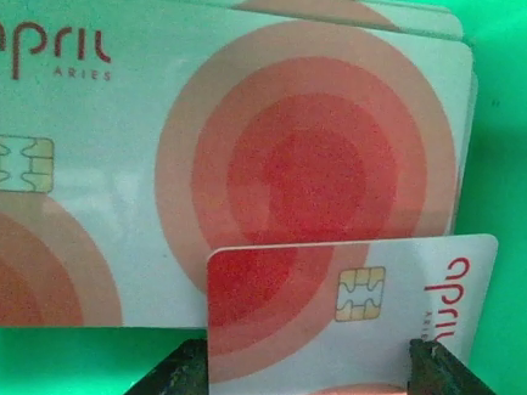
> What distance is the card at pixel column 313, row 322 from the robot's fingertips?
~1.5cm
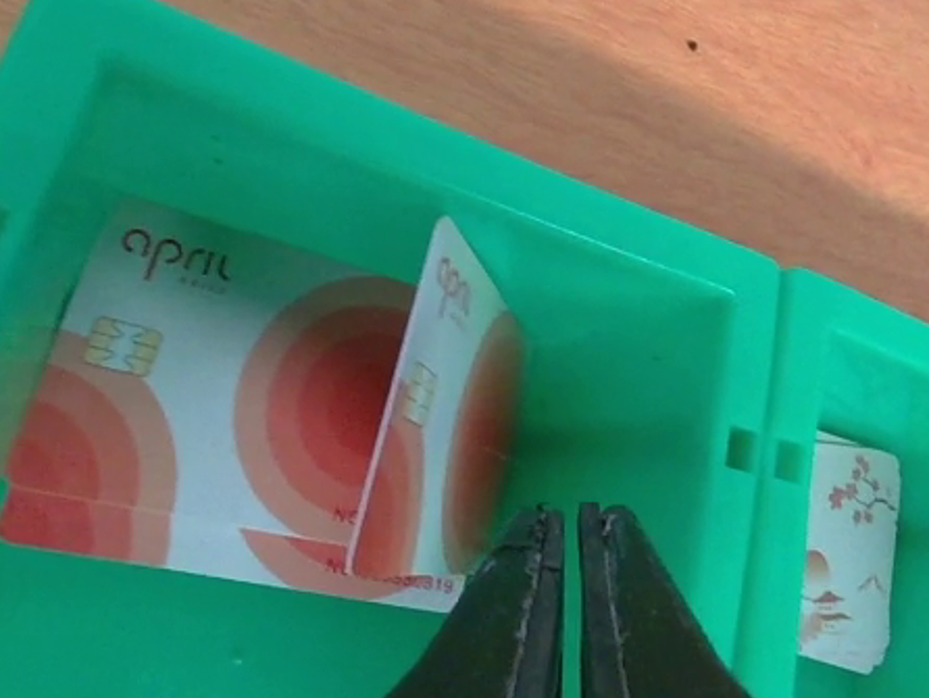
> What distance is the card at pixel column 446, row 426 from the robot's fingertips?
~5.4cm
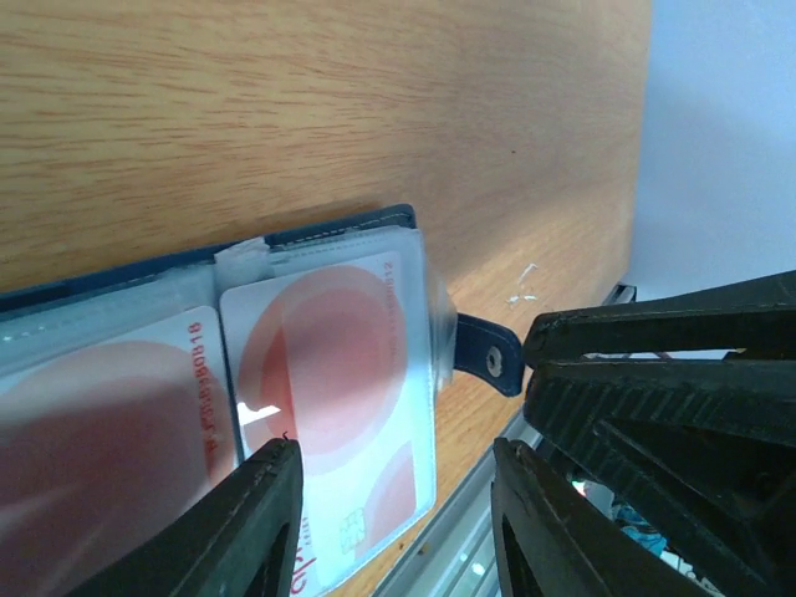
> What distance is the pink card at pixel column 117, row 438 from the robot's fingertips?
~5.0cm
